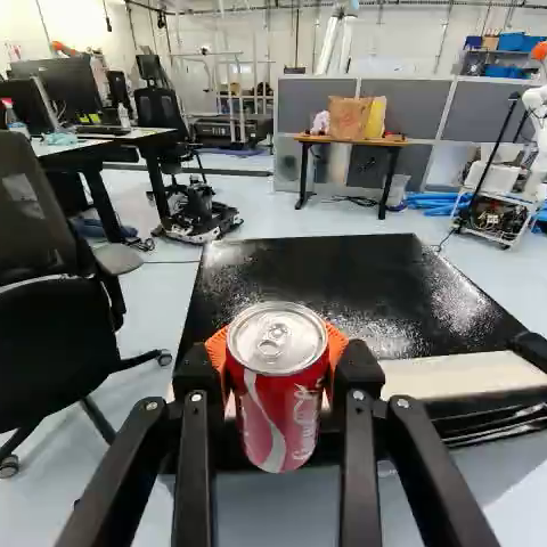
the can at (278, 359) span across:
4 cm
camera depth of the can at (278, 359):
13 cm
